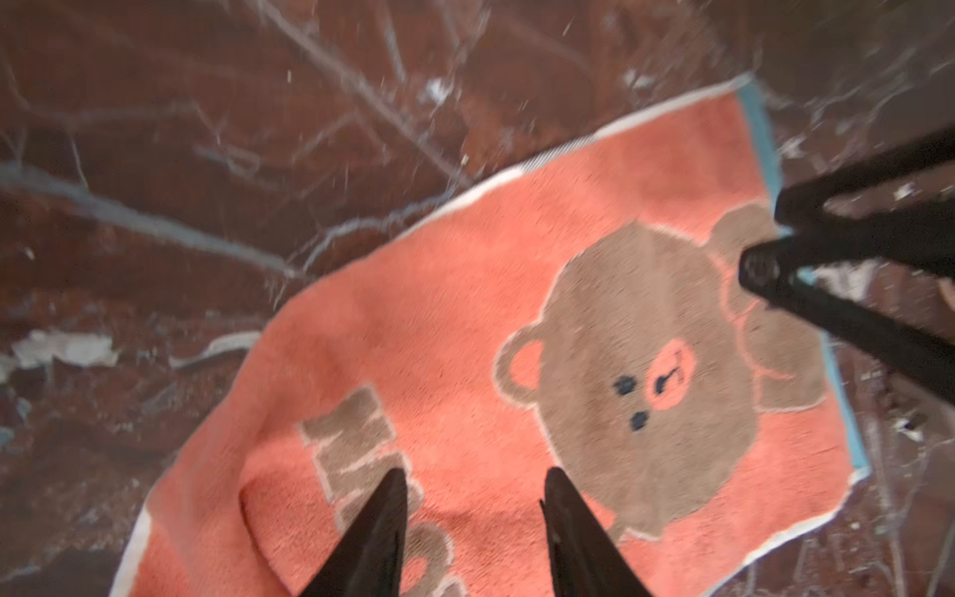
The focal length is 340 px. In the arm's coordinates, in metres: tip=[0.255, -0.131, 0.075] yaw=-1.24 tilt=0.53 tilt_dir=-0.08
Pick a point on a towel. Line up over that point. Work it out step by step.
Towel: at (552, 330)
Where the gripper would land: (440, 414)
Offset right in the image ≈ 0.058 m
Offset up in the image ≈ 0.036 m
Image right, in the arm's axes = (cos(yaw), sin(yaw)) = (cos(-1.24), sin(-1.24)) = (0.325, -0.946)
Image up, in the arm's axes = (-sin(yaw), cos(yaw)) = (0.946, 0.325)
Move = offset right × image right + offset up × image up = 0.058 × (0.325, -0.946) + 0.036 × (0.946, 0.325) = (0.053, -0.043) m
New position = tip + move = (0.255, -0.131) + (0.053, -0.043) = (0.308, -0.174) m
Distance to move = √(0.053² + (-0.043)²) = 0.068 m
Lined up to begin with (within 0.02 m)? 0.068 ≥ 0.02, so no
